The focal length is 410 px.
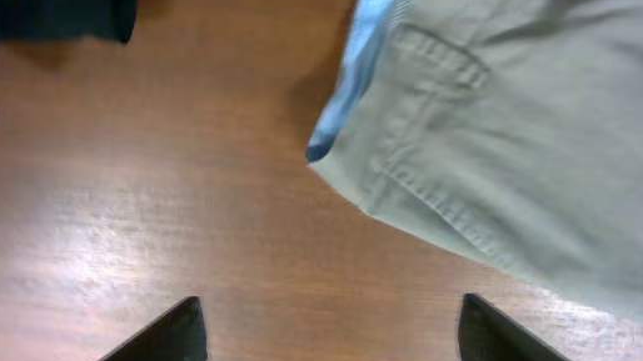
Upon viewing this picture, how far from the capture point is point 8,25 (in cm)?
20.1

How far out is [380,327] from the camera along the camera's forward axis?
0.273 meters

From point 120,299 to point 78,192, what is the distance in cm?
7.9

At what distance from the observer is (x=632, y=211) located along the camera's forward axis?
229 millimetres

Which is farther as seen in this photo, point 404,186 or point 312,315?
point 312,315

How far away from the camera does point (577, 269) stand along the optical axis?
0.806ft

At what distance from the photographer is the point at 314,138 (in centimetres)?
22.3

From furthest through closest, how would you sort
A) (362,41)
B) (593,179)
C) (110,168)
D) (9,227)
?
(9,227)
(110,168)
(593,179)
(362,41)

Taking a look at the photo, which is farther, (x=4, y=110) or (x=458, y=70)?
(x=4, y=110)

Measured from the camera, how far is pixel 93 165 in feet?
0.818

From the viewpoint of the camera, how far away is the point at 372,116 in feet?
0.731

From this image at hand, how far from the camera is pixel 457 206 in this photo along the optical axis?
237mm

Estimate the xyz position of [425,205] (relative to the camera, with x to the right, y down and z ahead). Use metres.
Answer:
(0.062, 0.015, 0.239)

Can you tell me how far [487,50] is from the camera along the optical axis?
0.676ft

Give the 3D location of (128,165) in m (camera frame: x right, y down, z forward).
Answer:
(-0.116, -0.009, 0.247)

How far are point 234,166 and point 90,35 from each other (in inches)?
3.84

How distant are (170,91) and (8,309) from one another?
0.681 feet

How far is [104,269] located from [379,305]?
0.604 feet

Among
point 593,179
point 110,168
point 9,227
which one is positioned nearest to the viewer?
point 593,179

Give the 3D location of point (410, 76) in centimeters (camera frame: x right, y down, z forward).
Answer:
(4.8, -5.5, 21.4)

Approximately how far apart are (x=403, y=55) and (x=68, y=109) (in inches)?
7.60

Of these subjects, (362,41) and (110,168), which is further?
(110,168)

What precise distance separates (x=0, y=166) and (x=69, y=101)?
0.219 ft
